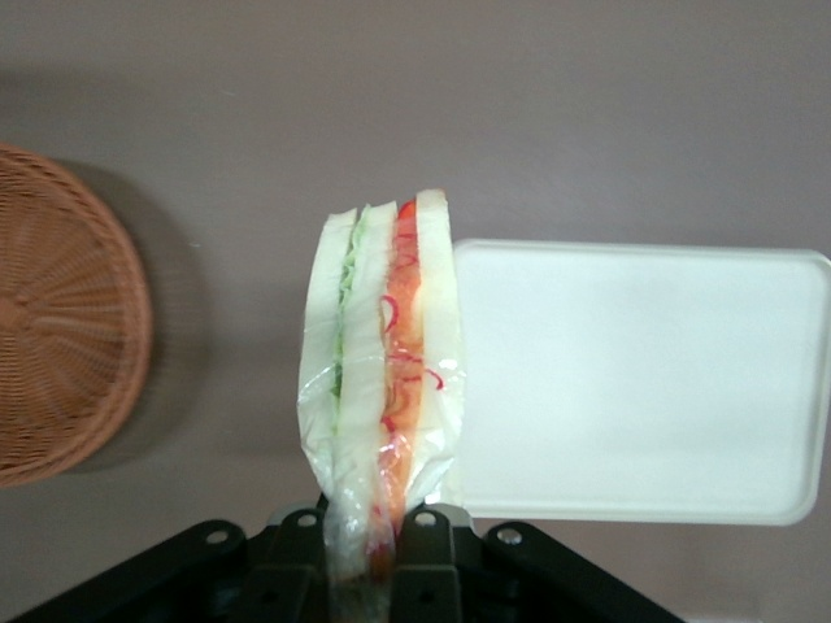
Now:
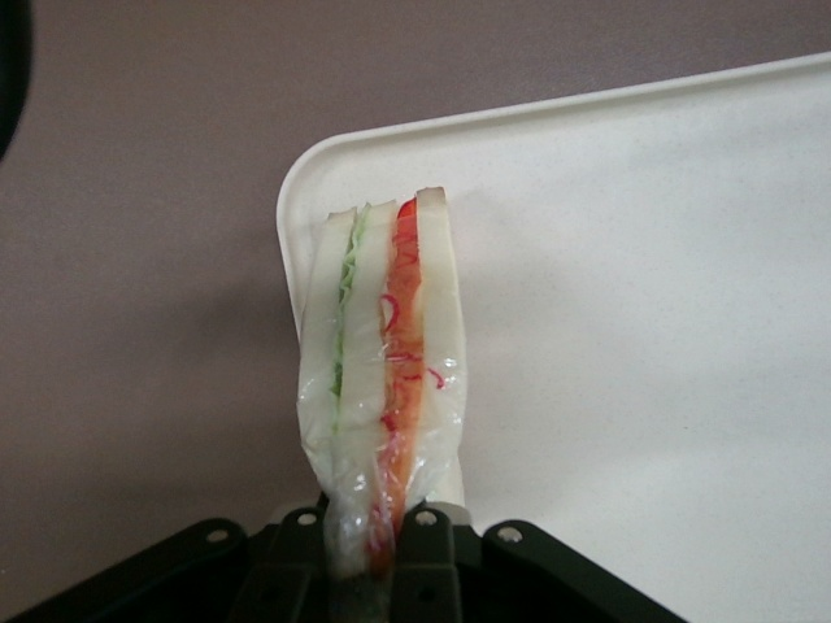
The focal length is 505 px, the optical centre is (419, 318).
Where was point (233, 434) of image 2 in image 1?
hidden
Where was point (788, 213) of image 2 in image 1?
[652, 302]
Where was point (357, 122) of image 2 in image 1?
[477, 229]
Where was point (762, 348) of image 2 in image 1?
[636, 359]
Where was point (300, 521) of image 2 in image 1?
on the gripper
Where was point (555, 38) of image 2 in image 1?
[568, 212]
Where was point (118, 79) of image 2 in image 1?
[369, 188]
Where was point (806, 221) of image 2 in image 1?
[658, 306]
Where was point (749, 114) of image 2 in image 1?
[641, 259]
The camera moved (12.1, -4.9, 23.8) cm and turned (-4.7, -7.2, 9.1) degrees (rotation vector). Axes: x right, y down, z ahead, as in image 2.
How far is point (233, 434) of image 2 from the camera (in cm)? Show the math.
In image 1: hidden, so can't triangulate
Depth by eye ≈ 24.4 cm
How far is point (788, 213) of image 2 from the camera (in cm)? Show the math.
In image 1: (652, 302)
Lens distortion: small
Without the rotation = (652, 302) rotated by (4.7, 7.2, -9.1) degrees = (727, 213)
Shift in x = 727 - 788 = -61 px
Pixels from centre = 727 - 419 = 308 px
Depth = (focal length * move right - pixels from centre * move ahead) / shift = (505 * 12.1 - 308 * 23.8) / (-61) = (6110.5 - 7330.4) / (-61) = -1219.9 / (-61) = 20.0 cm
